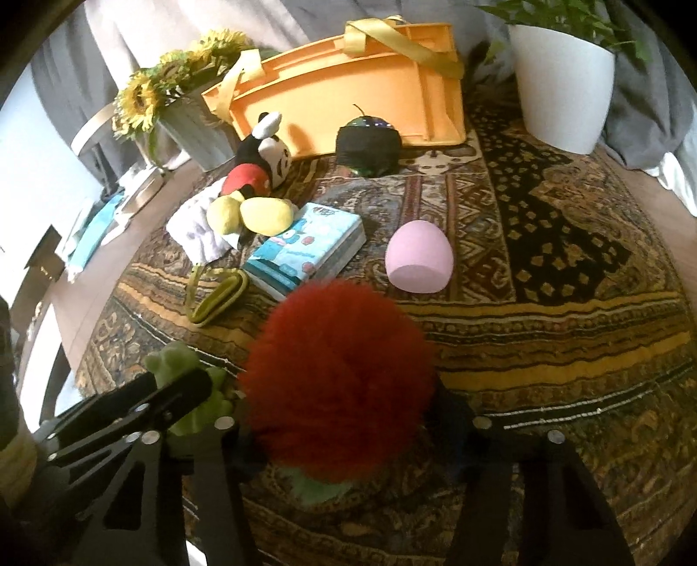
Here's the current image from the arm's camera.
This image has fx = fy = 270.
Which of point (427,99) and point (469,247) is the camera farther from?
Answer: point (427,99)
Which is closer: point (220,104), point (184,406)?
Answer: point (184,406)
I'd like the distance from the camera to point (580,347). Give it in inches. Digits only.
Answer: 4.3
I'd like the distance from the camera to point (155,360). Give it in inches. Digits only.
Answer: 4.8
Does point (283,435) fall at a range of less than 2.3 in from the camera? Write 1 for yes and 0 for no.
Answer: 0
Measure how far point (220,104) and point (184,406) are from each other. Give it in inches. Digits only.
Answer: 12.5
